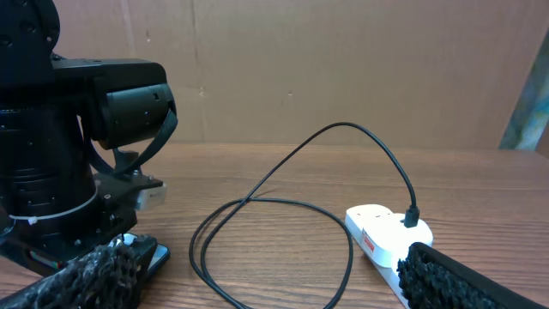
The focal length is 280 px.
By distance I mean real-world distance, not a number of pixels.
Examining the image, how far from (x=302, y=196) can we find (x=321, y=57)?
287 millimetres

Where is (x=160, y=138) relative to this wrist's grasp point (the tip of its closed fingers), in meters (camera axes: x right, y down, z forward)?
(-0.091, -0.047, 0.133)

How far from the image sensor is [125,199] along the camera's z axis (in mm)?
252

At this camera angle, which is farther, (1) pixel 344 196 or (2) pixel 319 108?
(2) pixel 319 108

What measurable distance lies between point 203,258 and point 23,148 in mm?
212

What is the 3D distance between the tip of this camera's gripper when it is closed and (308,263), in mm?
249

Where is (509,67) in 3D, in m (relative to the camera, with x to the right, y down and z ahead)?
(0.465, -0.168, 0.539)

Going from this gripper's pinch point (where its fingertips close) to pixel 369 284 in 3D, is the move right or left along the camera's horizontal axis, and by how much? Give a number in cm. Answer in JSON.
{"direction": "right", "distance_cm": 10.4}

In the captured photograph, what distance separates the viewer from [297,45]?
21.59 inches

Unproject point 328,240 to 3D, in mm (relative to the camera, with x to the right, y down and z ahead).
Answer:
(73, 112, 355)

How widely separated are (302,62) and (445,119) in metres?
0.331

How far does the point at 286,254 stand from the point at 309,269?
0.110 ft

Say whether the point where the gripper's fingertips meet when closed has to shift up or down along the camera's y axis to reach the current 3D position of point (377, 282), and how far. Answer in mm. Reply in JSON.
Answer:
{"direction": "down", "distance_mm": 105}

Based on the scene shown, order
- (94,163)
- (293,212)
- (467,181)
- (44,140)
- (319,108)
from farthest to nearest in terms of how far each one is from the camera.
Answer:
(319,108) → (467,181) → (293,212) → (94,163) → (44,140)

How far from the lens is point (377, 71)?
558 mm

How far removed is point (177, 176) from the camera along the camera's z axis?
50.1 centimetres

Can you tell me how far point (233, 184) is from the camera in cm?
47.9

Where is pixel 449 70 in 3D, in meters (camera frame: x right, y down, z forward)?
(0.354, -0.164, 0.549)

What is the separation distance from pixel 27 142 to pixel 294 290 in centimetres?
26.0

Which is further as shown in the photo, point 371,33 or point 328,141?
point 328,141

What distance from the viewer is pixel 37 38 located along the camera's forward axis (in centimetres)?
15.9

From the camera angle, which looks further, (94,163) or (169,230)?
(169,230)

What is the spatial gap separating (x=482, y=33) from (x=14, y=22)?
66.8 cm

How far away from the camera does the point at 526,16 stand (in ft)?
1.651

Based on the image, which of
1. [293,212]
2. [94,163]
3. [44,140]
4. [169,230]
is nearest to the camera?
[44,140]

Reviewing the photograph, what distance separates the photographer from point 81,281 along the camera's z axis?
69 mm

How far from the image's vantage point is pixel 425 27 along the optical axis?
0.521 meters
